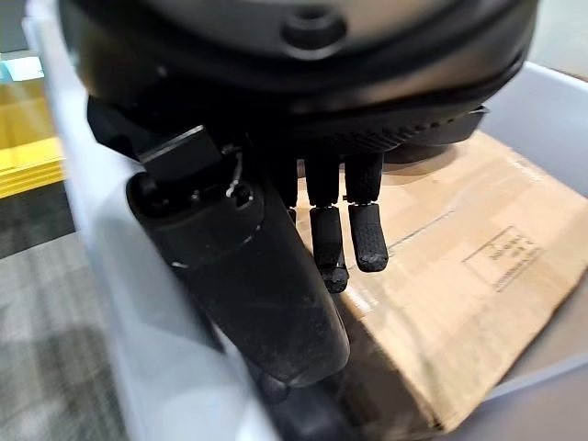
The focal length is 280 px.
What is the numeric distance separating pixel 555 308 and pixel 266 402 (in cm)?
25.3

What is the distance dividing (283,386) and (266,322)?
3.1 cm

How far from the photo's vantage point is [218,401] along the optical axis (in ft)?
0.290

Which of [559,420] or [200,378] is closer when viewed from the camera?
[200,378]

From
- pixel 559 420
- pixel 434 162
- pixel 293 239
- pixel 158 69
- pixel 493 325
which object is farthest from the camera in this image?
pixel 434 162

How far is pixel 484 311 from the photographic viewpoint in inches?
8.64

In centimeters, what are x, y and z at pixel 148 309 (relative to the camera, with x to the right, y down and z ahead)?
(-5.5, 3.0, 10.5)

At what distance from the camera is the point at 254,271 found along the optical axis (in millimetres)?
62

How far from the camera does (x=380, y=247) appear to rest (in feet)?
0.460

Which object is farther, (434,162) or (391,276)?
(434,162)

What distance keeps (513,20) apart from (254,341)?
8.2 centimetres

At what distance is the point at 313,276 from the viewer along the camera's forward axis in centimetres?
7.4

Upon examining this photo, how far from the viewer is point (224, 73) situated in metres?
0.045

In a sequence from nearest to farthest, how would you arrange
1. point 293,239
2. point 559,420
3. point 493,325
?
1. point 293,239
2. point 559,420
3. point 493,325

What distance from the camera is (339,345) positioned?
88mm

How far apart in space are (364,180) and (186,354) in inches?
4.22

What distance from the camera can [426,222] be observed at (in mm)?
266

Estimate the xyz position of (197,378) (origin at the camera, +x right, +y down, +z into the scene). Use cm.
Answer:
(-3.1, 4.9, 9.2)

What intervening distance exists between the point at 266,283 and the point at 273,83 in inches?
1.62

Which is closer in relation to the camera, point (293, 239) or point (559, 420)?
point (293, 239)

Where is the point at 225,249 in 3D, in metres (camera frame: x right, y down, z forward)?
(-0.014, 0.004, 0.057)

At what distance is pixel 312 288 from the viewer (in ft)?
0.239

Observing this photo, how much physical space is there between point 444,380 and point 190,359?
0.559 ft
